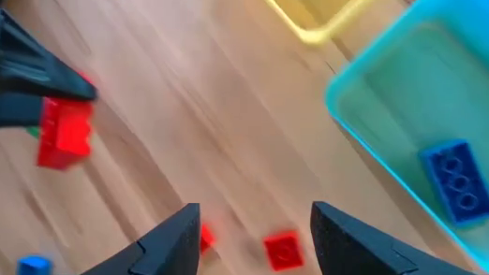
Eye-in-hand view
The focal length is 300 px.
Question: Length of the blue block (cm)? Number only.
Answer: 7

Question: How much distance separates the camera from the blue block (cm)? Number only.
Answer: 25

